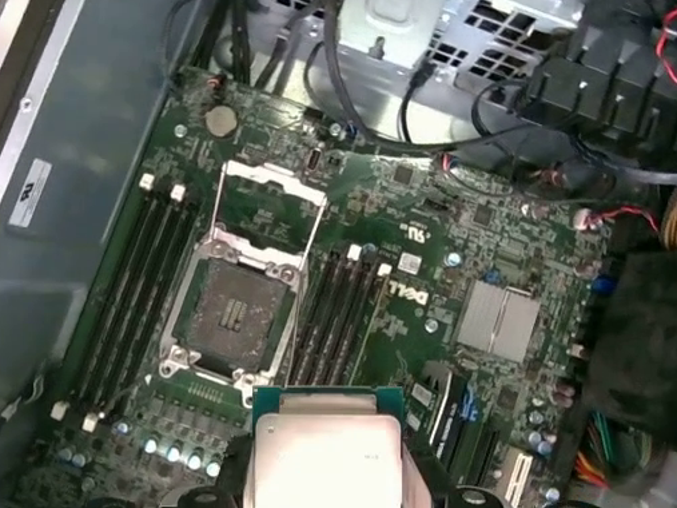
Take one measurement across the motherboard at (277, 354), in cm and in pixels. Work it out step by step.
Actual size ≈ 30.2 cm
Opposite edges: (94, 287), (551, 455)
Size in pixels = √((551 − 94)² + (455 − 287)²) = 487 px
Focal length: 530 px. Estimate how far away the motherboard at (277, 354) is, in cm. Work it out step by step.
Distance from the camera = focal length × actual size ÷ size in pixels = 530 × 30.2 ÷ 487 = 32.9 cm
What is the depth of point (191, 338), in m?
0.328
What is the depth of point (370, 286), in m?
0.330
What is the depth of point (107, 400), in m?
0.324
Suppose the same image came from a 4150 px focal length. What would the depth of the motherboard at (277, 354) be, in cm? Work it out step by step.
Distance from the camera = focal length × actual size ÷ size in pixels = 4150 × 30.2 ÷ 487 = 257.4 cm
